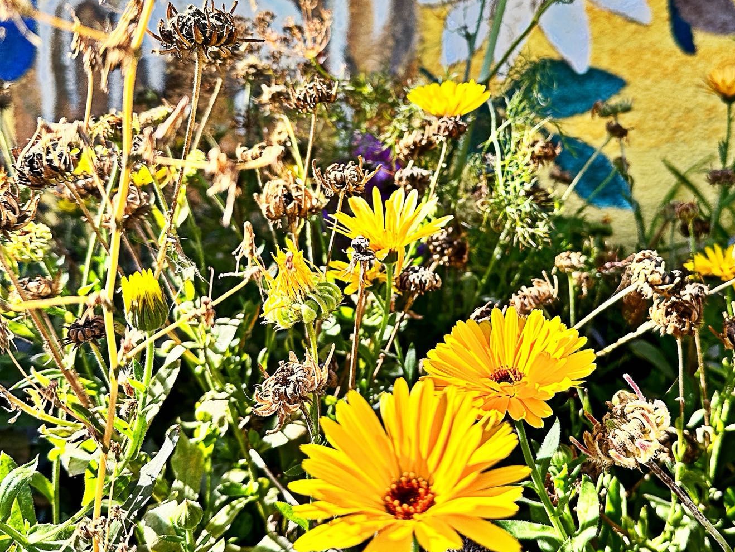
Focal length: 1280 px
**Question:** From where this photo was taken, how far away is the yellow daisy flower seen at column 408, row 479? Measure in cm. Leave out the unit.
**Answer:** 30.7

